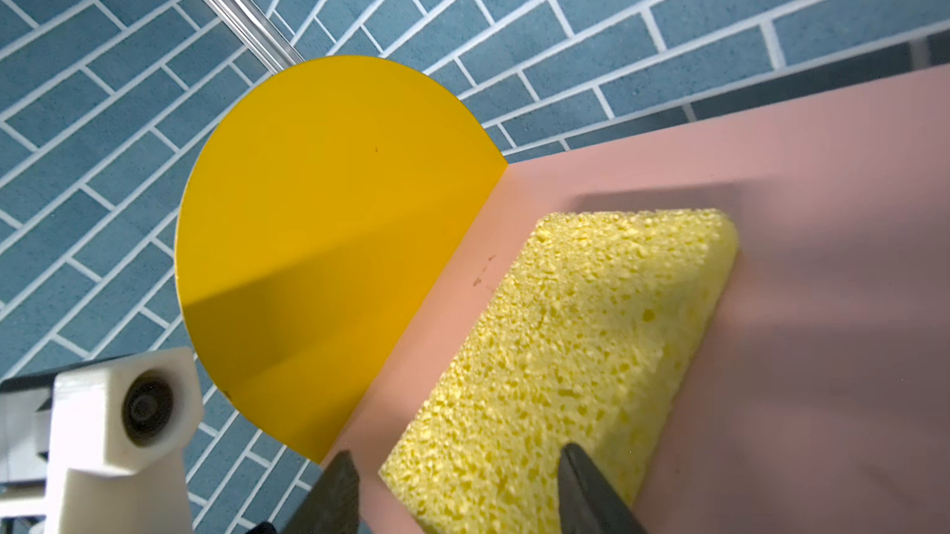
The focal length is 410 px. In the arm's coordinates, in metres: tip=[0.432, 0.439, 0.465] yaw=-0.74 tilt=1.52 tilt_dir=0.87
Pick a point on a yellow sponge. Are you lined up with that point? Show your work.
Yellow sponge: at (571, 345)
Where the gripper would land if it went straight down: (513, 522)
Offset right in the image ≈ 0.029 m
Offset up in the image ≈ 0.039 m
Image right, in the arm's axes = (cos(yaw), sin(yaw)) = (cos(-0.74), sin(-0.74)) = (0.738, -0.674)
Image up, in the arm's axes = (-sin(yaw), cos(yaw)) = (0.674, 0.738)
Move = offset right × image right + offset up × image up = 0.029 × (0.738, -0.674) + 0.039 × (0.674, 0.738) = (0.048, 0.009) m
Target = tip + move = (0.432, 0.439) + (0.048, 0.009) = (0.480, 0.448) m
Distance to move = √(0.048² + 0.009²) = 0.049 m
Lined up (within 0.02 m)? 0.049 ≥ 0.02, so no
